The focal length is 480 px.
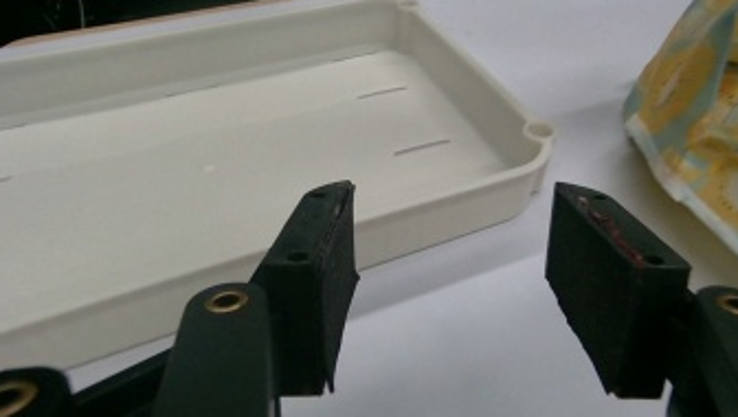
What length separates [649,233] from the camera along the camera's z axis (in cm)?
7.5

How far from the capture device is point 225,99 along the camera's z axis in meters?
0.320

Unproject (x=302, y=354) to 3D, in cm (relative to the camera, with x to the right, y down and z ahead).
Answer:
(-1.0, 2.3, 7.8)

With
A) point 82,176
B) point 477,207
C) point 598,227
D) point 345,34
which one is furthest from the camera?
point 345,34

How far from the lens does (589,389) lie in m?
0.176

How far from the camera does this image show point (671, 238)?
223mm

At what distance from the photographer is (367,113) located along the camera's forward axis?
30.2 centimetres

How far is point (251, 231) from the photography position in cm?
23.8

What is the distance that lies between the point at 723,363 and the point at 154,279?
0.170 metres

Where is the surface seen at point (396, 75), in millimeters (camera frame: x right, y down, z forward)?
(20, -93, 331)

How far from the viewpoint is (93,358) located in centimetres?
19.4

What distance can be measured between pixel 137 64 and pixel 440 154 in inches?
8.04

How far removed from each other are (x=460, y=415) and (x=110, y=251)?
0.175 meters

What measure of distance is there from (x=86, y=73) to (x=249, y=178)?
13.8cm

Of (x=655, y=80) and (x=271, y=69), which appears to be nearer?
(x=655, y=80)

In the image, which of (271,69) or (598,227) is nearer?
(598,227)

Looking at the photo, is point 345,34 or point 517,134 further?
point 345,34

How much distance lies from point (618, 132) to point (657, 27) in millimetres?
167

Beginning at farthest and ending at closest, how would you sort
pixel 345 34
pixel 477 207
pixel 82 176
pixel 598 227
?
pixel 345 34
pixel 82 176
pixel 477 207
pixel 598 227

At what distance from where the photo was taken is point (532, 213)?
23.8 cm

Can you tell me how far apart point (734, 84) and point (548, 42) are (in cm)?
15.3

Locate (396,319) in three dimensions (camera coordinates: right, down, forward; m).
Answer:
(0.012, 0.046, 0.201)

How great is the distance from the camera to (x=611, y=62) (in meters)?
0.338
